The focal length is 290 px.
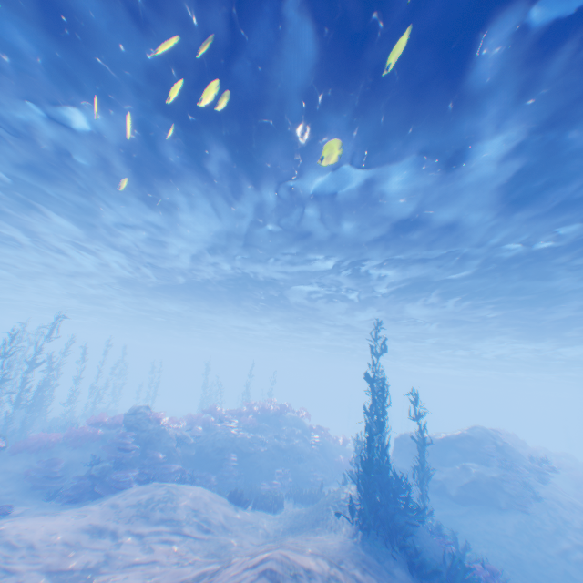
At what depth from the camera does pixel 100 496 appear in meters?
11.8

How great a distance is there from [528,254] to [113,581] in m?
18.3

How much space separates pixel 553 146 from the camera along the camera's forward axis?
806cm

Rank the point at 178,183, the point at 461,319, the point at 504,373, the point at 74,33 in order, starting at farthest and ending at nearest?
the point at 504,373 → the point at 461,319 → the point at 178,183 → the point at 74,33

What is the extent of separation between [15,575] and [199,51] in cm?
1238

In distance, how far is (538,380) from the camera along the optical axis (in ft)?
176

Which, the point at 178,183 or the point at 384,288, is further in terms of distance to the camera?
the point at 384,288

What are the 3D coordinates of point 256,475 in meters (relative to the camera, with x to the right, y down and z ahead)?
(-2.12, 11.16, 17.64)

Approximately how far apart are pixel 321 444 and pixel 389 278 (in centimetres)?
1390

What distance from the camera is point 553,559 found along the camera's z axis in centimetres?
1225

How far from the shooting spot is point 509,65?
6.34 meters

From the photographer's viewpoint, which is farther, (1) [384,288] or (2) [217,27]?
(1) [384,288]

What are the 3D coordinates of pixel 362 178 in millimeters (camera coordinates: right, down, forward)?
(2448, -3933, 10109)

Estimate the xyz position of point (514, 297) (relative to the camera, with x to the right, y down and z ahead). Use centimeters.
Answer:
(1408, 37, 1842)

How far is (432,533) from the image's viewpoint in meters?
11.4

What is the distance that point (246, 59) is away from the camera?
22.6 ft

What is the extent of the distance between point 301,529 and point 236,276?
14886mm

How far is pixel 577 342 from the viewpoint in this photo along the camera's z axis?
26.4m

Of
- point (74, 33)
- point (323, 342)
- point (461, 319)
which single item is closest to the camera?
point (74, 33)

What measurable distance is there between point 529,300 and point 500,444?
365 inches

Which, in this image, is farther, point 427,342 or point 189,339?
point 189,339

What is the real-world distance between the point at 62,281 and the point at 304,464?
2734 cm

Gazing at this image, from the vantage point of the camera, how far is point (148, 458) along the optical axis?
13.6 meters
